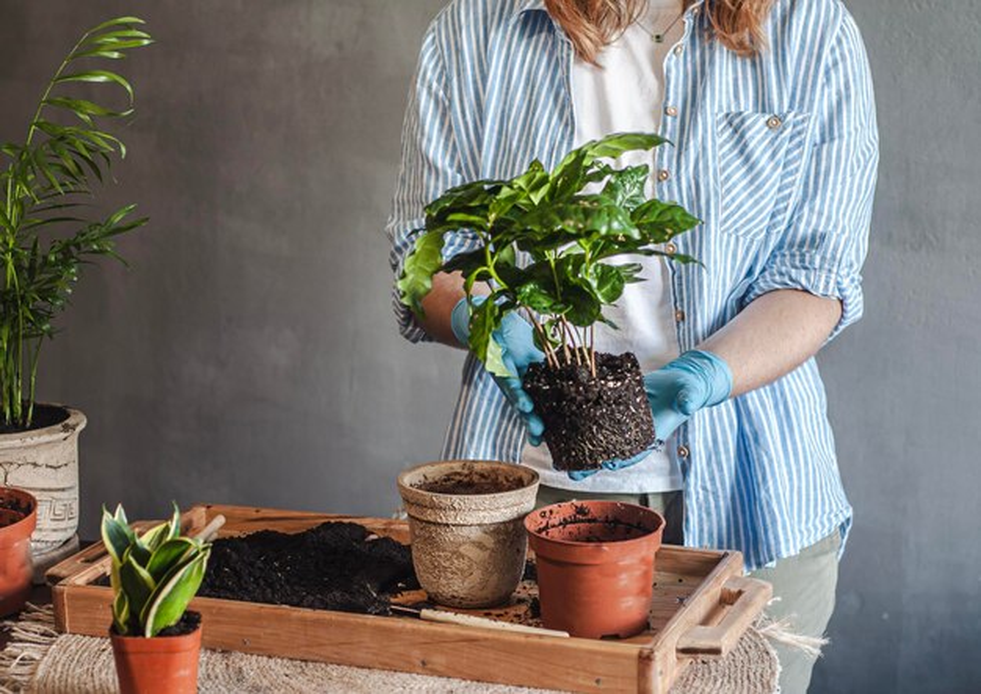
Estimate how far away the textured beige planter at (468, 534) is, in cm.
135.8
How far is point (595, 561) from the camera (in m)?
1.261
